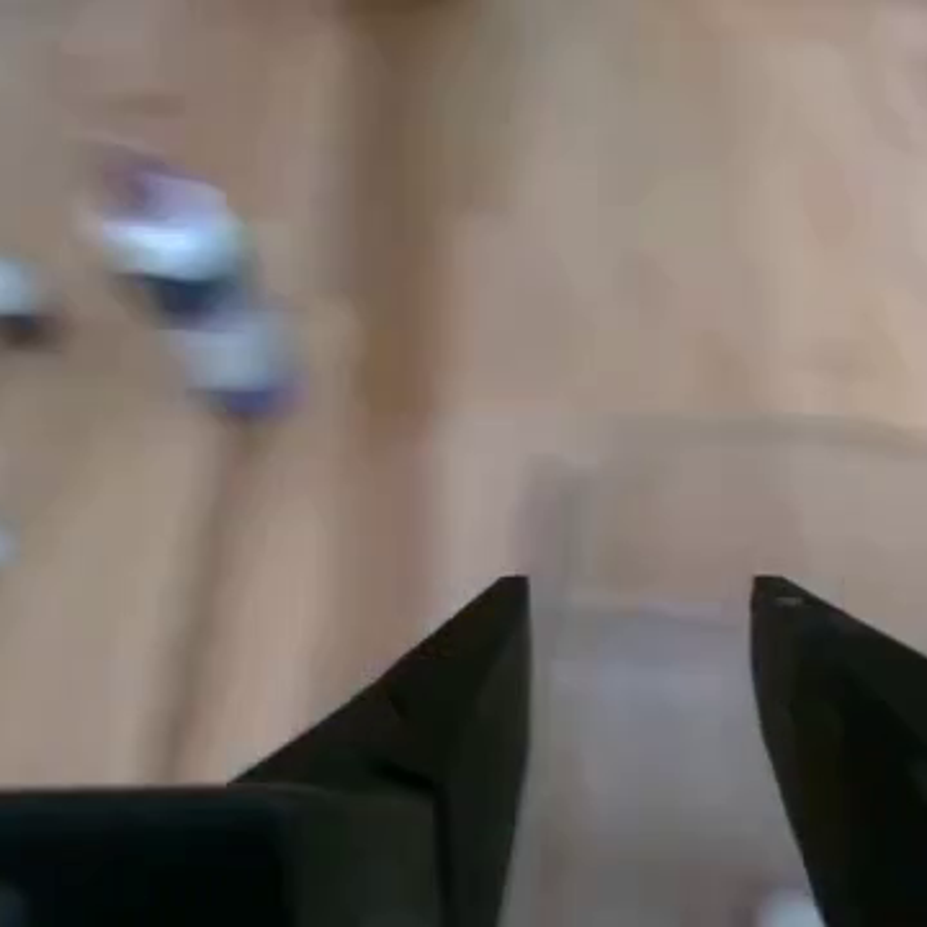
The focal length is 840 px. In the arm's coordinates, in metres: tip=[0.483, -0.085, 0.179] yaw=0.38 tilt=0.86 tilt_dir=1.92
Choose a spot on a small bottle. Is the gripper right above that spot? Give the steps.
Small bottle: at (171, 227)
Where the gripper would land: (580, 795)
Gap right in the image ≈ -0.120 m
Gap up in the image ≈ 0.134 m
Image right, in the arm's axes = (cos(yaw), sin(yaw)) = (cos(0.38), sin(0.38)) = (0.929, 0.371)
Image up, in the arm's axes = (-sin(yaw), cos(yaw)) = (-0.371, 0.929)
Move = gap right × image right + gap up × image up = -0.120 × (0.929, 0.371) + 0.134 × (-0.371, 0.929) = (-0.161, 0.080) m
Target = tip + move = (0.483, -0.085) + (-0.161, 0.080) = (0.322, -0.005) m
Length of the move = √((-0.161)² + 0.080²) = 0.180 m
Lined up (within 0.02 m)? 0.180 ≥ 0.02, so no
